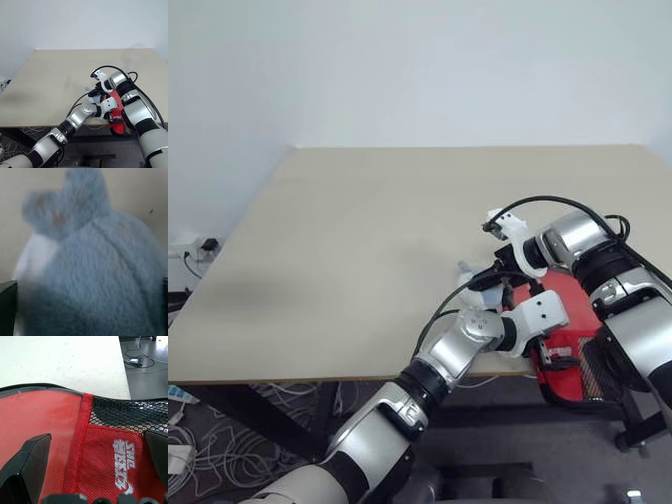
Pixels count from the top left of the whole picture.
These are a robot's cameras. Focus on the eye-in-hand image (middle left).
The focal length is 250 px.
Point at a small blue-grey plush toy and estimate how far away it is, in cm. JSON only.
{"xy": [90, 301], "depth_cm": 8.3}
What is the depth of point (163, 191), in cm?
14.7
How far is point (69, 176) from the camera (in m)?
0.10
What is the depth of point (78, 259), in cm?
8.7
